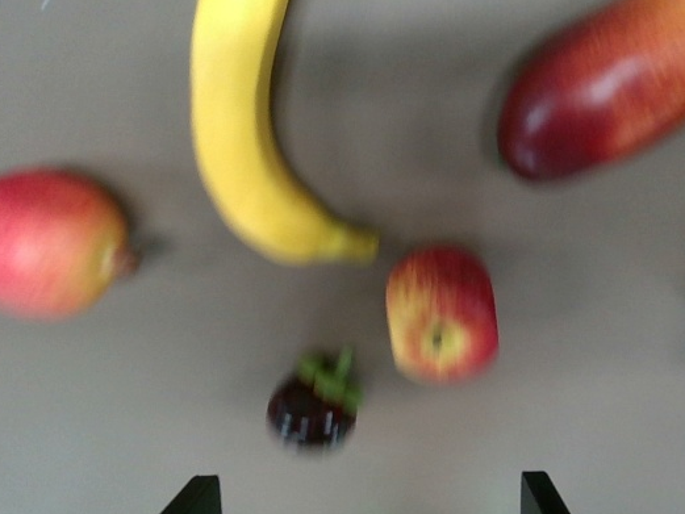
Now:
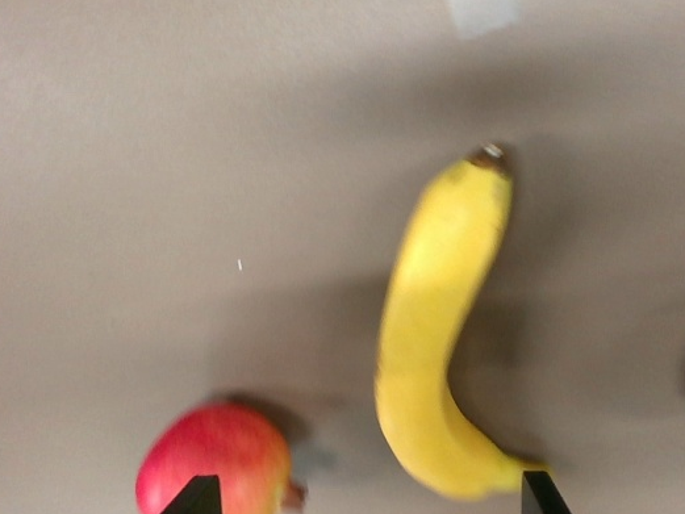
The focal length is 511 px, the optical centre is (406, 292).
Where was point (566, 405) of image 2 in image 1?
[386, 168]
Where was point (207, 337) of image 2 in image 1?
[21, 93]
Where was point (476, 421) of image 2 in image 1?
[306, 189]
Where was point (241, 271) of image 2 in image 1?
[49, 12]
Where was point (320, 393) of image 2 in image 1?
[151, 162]
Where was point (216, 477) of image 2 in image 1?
on the gripper
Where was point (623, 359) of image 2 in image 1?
[432, 114]
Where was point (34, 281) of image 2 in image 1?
out of view
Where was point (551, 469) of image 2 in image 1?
[379, 241]
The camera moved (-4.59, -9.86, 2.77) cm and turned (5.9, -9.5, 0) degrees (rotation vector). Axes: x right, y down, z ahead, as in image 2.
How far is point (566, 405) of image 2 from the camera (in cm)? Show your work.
In image 1: (386, 168)
Lens distortion: small
With the camera's turn undone = (386, 168) rotated by (-5.9, 9.5, 0) degrees = (471, 222)
Parallax in y = 222 - 405 = -183 px
Pixels from centre = 222 - 292 = -70 px
Depth = (focal length * move down - pixels from centre * move ahead) / parallax = (511 * (-9.86) - (-70) * 2.77) / (-183) = (-5038.46 - (-193.9)) / (-183) = -4844.56 / (-183) = 26.5 cm
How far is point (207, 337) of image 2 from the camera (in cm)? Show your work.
In image 1: (21, 93)
Lens distortion: small
With the camera's turn undone = (21, 93) rotated by (-5.9, 9.5, 0) degrees = (149, 168)
Parallax in y = 168 - 337 = -169 px
Pixels from centre = 168 - 292 = -124 px
Depth = (focal length * move down - pixels from centre * move ahead) / parallax = (511 * (-9.86) - (-124) * 2.77) / (-169) = (-5038.46 - (-343.48)) / (-169) = -4694.98 / (-169) = 27.8 cm
